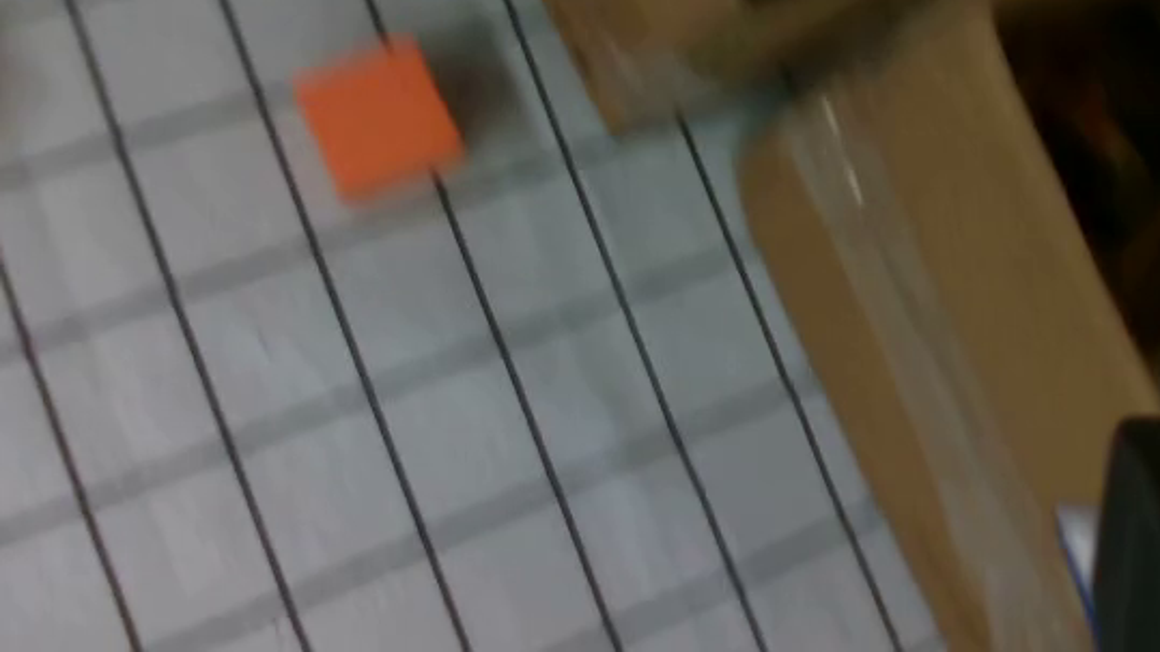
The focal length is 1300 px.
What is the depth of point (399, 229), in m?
0.388
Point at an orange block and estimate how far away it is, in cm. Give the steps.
Position in the image: (375, 112)
Opposite edges: (355, 59), (404, 179)
Span in pixels = √((404 − 355)² + (179 − 59)²) = 130 px
True span ≈ 3.6 cm
Distance from the camera = focal length × true span ÷ span in pixels = 1300 × 3.6 ÷ 130 = 36.0 cm
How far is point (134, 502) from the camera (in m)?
0.359
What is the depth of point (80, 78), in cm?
37.5
